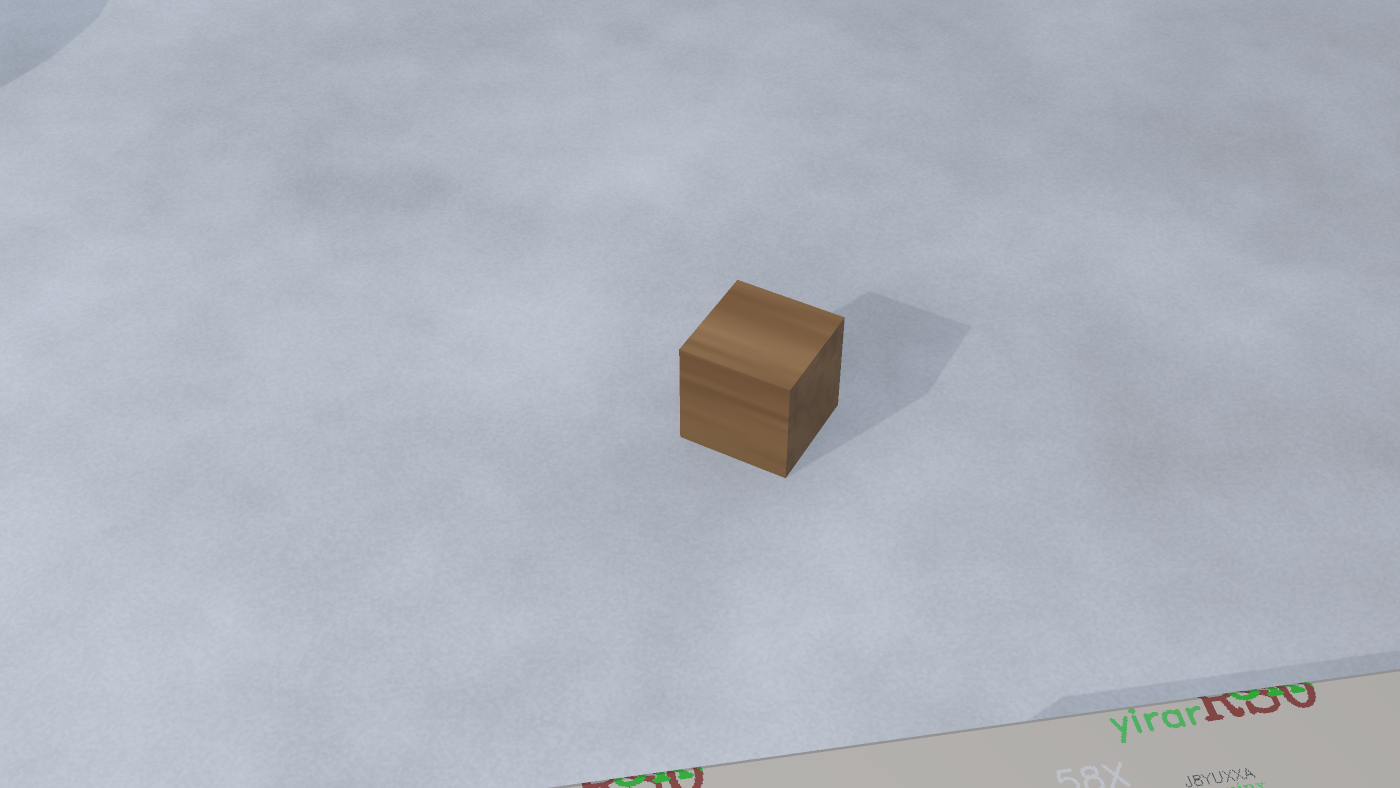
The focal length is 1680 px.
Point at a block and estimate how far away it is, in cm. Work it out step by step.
Position in the image: (760, 377)
Edges: (727, 455), (789, 298)
Size in the image = √((789 − 727)² + (455 − 298)²) = 169 px
True size ≈ 3.1 cm
Distance from the camera = focal length × true size / size in the image = 1680 × 3.1 / 169 = 30.8 cm
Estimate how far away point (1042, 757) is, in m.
0.158
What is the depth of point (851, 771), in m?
0.156
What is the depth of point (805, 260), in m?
0.352
